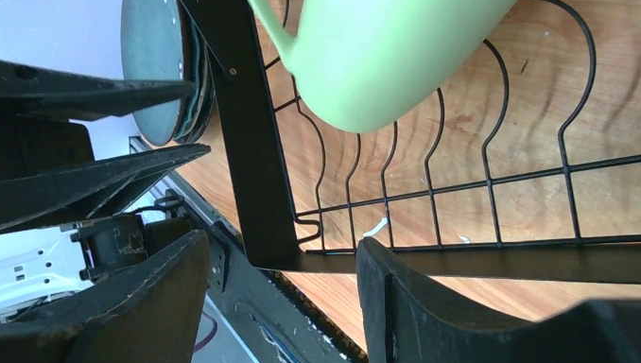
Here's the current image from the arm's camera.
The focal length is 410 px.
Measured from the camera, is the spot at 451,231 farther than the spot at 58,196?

yes

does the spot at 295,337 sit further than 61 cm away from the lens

no

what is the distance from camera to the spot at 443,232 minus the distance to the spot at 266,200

-6.2 cm

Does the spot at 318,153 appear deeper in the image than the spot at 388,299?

yes

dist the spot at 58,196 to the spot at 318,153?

20.7 cm

